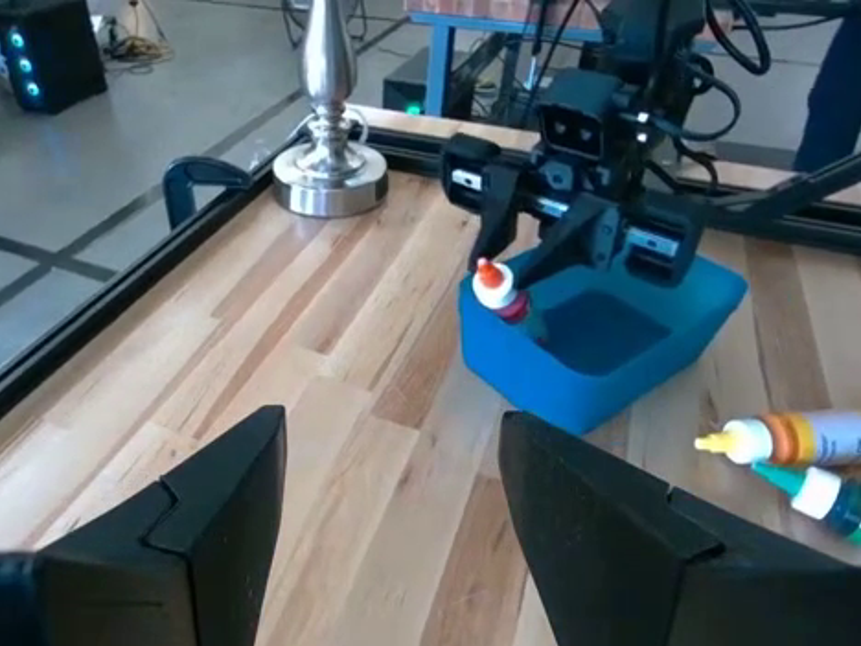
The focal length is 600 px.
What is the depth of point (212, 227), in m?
0.62
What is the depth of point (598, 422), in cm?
40.6
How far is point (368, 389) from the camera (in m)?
0.45
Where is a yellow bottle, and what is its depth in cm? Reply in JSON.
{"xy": [801, 438], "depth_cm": 38.0}
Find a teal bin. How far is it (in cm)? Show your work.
Location: (633, 328)
Edge pixels: (465, 360), (714, 335)
Span in pixels = √((714 - 465)² + (360 - 335)²) = 250 px
Physical span ≈ 18.8 cm
Depth = focal length · physical span / span in pixels = 600 · 18.8 / 250 = 45.1 cm
